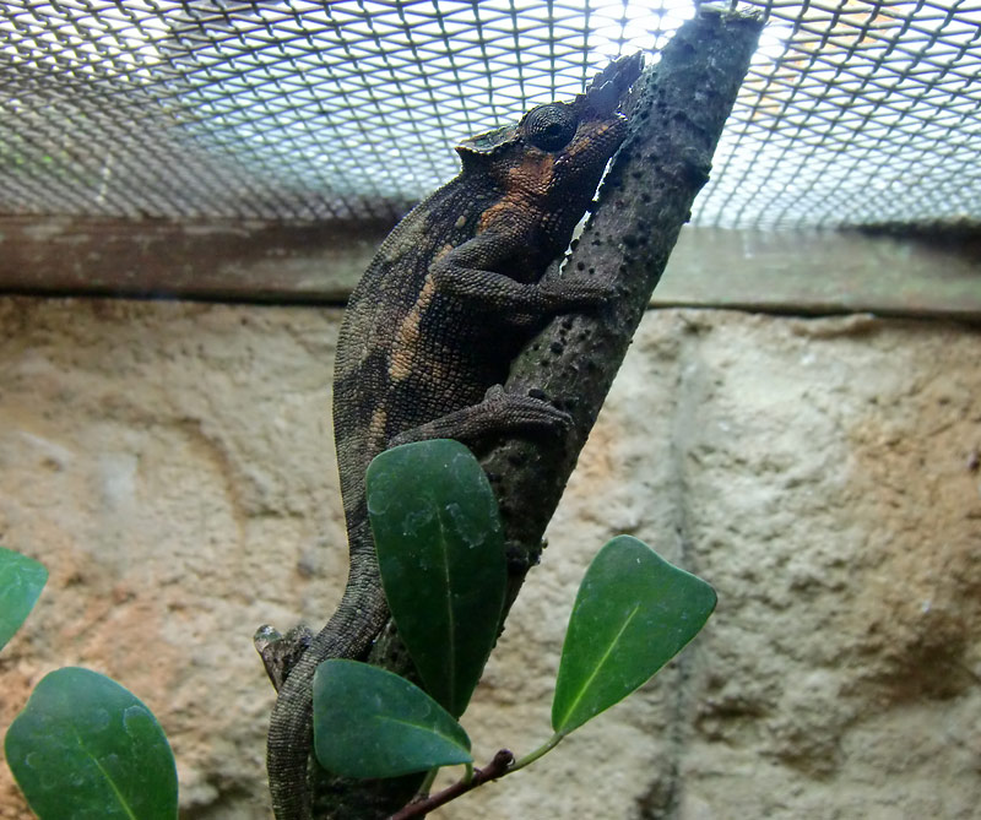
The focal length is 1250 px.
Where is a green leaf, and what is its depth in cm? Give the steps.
Location: (440, 561)
Edges: (421, 441), (460, 713)
Apparent size = √((460 − 421)² + (713 − 441)²) = 275 px
Actual size ≈ 5.3 cm
Distance = focal length × actual size / apparent size = 1250 × 5.3 / 275 = 24.1 cm
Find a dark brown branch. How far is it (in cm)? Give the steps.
Location: (600, 335)
Edges: (367, 819), (735, 16)
Apparent size = √((735 − 367)² + (819 − 16)²) = 883 px
Actual size ≈ 21.2 cm
Distance = focal length × actual size / apparent size = 1250 × 21.2 / 883 = 30.0 cm
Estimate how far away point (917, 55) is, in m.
0.367
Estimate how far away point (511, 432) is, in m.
0.283
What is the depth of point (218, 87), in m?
0.412
